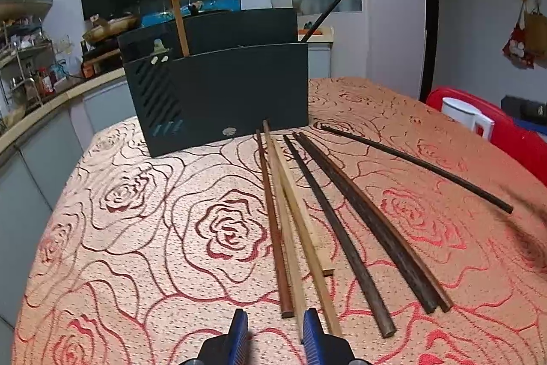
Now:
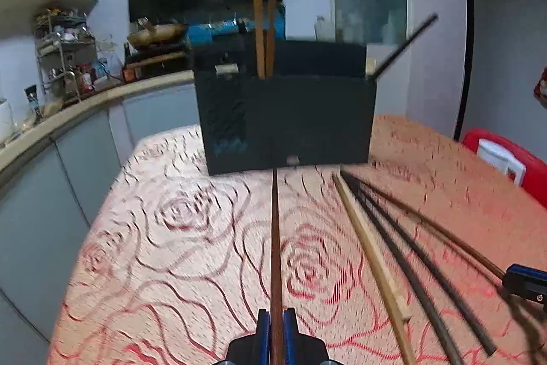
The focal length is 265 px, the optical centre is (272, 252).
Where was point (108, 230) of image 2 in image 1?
[60, 223]
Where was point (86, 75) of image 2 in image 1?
[46, 78]
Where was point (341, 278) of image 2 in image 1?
[261, 236]
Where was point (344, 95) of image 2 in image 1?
[273, 60]
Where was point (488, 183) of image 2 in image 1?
[445, 135]
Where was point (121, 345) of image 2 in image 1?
[66, 322]
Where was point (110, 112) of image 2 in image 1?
[72, 110]
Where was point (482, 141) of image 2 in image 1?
[445, 99]
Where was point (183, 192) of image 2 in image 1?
[125, 176]
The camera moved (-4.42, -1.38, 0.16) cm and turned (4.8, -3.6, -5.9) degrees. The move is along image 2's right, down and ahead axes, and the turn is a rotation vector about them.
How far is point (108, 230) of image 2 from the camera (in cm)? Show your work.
Same point in image 1: (60, 223)
Lens distortion: too large to triangulate
Depth ≈ 23.8 cm
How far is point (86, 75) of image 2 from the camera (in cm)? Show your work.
Same point in image 1: (46, 78)
Lens distortion: too large to triangulate
Depth ≈ 88.5 cm
